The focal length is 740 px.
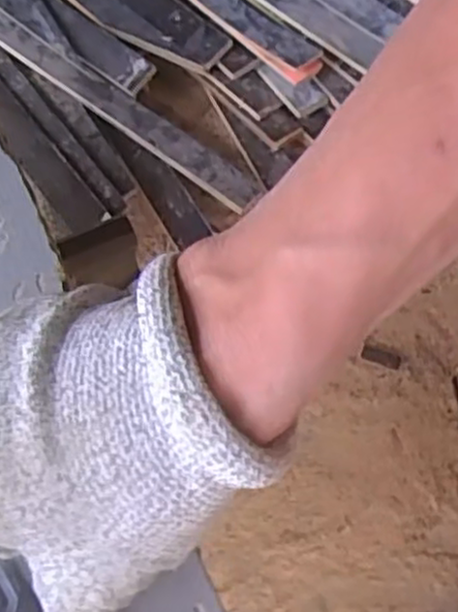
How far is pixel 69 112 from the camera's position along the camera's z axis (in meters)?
1.203

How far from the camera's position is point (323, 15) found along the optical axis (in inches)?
49.82

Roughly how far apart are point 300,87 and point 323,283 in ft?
3.590

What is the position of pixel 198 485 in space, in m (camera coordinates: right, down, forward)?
(-0.008, 0.047, 0.199)

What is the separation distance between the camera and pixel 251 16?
124.9cm

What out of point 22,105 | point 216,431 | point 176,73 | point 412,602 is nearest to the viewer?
point 216,431

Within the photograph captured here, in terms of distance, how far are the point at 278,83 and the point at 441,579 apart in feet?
2.621

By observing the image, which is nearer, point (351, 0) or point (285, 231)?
point (285, 231)

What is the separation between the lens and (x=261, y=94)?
1.245m

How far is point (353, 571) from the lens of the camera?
1062mm

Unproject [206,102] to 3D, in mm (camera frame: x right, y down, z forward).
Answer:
(-42, -378, 1353)

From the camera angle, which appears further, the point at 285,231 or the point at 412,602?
the point at 412,602

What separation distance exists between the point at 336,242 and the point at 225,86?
1.115m

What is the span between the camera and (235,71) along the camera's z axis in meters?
1.239

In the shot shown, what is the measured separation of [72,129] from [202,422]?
1.076m

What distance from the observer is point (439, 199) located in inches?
7.22

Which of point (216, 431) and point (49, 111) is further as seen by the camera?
point (49, 111)

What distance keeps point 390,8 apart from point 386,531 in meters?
0.864

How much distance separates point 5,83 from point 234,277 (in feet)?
3.686

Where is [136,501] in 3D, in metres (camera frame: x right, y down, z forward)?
(-0.025, 0.052, 0.198)

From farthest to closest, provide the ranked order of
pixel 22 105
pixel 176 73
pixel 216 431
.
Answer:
pixel 176 73
pixel 22 105
pixel 216 431

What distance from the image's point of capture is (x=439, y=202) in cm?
18.4

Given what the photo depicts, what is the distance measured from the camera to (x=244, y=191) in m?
1.174
